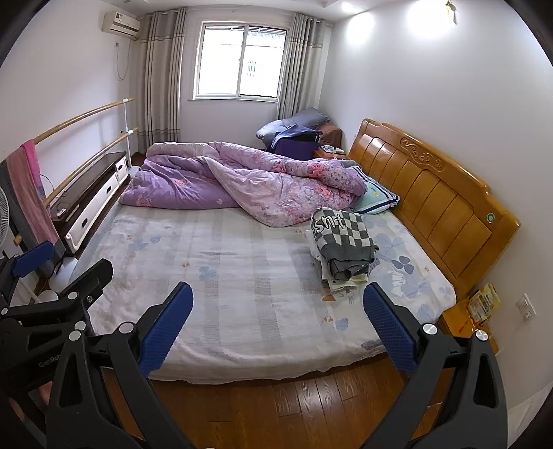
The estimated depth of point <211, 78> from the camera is 9.0 feet.
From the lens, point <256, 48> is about 8.3 feet away.
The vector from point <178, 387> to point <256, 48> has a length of 13.4 feet.
